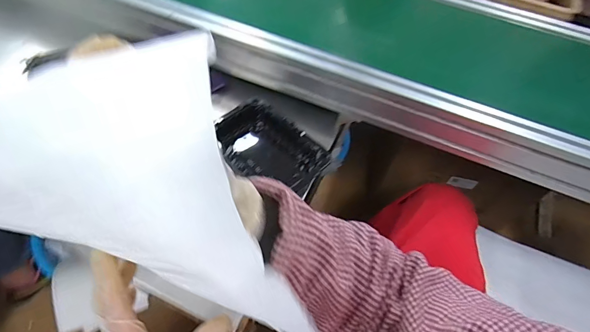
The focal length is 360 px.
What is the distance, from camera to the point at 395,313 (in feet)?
0.960

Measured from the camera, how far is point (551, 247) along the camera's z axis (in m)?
1.136

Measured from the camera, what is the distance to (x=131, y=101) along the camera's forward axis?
198 mm

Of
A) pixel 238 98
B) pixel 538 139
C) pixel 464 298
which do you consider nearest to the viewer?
pixel 464 298

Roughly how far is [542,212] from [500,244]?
0.521m

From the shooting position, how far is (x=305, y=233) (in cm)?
25.7

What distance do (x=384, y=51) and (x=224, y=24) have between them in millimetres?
427

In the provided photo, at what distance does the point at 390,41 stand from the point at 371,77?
330 millimetres

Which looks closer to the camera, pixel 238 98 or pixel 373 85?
pixel 373 85

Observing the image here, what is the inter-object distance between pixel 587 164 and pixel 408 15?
0.449m

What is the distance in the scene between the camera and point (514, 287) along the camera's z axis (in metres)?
0.658

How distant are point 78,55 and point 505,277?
74.7cm

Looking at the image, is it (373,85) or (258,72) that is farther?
(258,72)

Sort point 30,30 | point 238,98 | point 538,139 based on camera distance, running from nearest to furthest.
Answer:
point 538,139 → point 238,98 → point 30,30

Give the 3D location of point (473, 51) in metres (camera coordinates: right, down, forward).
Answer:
(0.371, -0.237, 0.745)

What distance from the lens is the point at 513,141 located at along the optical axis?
50.7 cm

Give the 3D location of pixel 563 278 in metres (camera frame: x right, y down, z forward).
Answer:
(0.479, 0.200, 0.640)

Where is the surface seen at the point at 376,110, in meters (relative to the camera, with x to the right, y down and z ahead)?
(0.131, -0.090, 0.578)

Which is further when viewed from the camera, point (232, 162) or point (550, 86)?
point (550, 86)

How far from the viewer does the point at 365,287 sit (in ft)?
0.955

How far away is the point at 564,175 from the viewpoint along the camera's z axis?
51.5 cm

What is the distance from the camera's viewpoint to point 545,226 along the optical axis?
1096 mm

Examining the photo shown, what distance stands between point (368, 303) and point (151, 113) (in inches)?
8.60
